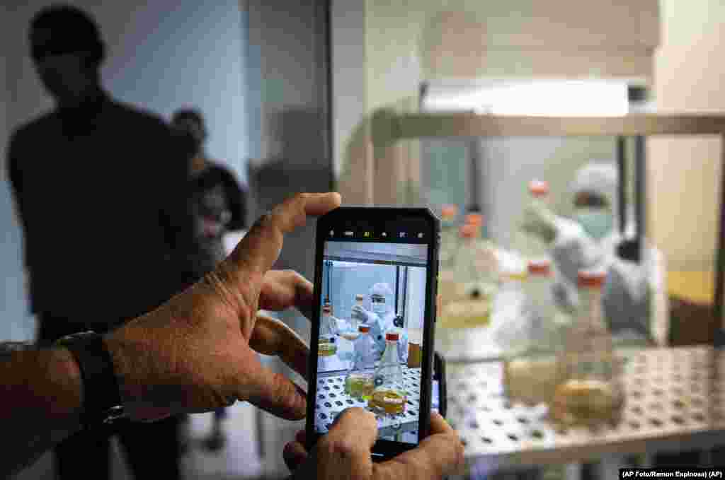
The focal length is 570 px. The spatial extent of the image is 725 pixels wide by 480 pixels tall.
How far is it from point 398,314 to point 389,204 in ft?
0.84

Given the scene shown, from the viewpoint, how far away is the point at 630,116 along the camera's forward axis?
65cm

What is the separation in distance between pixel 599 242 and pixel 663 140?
0.28 m

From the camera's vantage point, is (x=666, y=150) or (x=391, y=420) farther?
(x=666, y=150)

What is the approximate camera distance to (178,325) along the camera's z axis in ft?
1.18

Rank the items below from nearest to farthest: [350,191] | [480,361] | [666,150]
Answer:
[350,191], [480,361], [666,150]

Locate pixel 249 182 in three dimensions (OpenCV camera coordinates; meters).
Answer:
(-0.25, -0.13, 1.26)

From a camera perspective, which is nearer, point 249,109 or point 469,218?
point 469,218

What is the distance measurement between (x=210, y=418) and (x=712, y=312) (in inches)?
42.2

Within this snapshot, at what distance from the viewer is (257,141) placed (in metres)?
1.19

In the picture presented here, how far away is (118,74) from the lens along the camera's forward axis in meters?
1.24

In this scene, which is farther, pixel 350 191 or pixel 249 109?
pixel 249 109

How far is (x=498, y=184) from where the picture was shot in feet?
4.18

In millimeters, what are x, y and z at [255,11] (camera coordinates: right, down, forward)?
(-198, -426, 1065)

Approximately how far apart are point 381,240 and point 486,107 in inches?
20.1

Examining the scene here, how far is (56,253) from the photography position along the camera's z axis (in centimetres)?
125

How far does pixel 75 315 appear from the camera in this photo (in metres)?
1.24

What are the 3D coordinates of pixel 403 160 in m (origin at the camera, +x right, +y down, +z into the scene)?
(0.05, -0.09, 0.65)

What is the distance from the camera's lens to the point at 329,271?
1.30 ft

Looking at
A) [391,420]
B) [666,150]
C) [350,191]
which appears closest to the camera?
[391,420]

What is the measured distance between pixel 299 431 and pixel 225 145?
38.3 inches

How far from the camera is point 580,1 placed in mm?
633

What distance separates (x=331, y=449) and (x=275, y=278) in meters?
0.15
